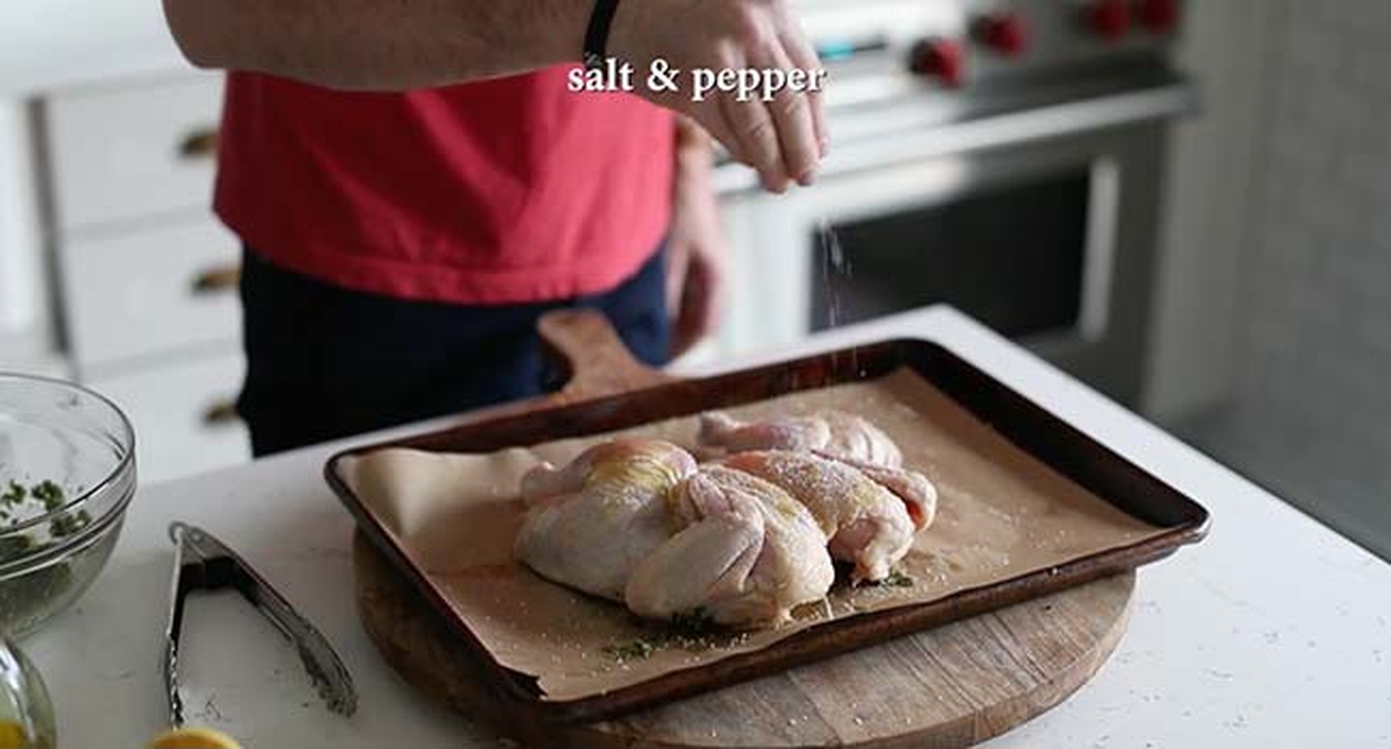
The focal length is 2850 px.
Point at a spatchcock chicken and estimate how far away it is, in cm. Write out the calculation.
Pixel: (726, 518)
Opposite edges: (516, 540), (936, 497)
Span in pixels = √((936 − 516)² + (540 − 497)²) = 422 px
True span ≈ 25.1 cm
Distance from the camera = focal length × true span ÷ span in pixels = 2850 × 25.1 ÷ 422 = 169.5 cm
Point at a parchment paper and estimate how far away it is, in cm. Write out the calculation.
Pixel: (587, 634)
Opposite edges: (420, 563), (1158, 531)
Span in pixels = √((1158 − 420)² + (563 − 531)²) = 739 px
True span ≈ 46.1 cm
Distance from the camera = focal length × true span ÷ span in pixels = 2850 × 46.1 ÷ 739 = 177.8 cm
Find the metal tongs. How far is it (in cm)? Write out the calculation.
Pixel: (264, 598)
Opposite edges: (170, 538), (356, 700)
Span in pixels = √((356 − 170)² + (700 − 538)²) = 247 px
True span ≈ 15.4 cm
Distance from the camera = focal length × true span ÷ span in pixels = 2850 × 15.4 ÷ 247 = 177.7 cm
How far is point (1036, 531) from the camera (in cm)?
177.8
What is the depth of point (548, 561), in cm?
171.3
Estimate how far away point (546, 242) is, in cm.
216.5
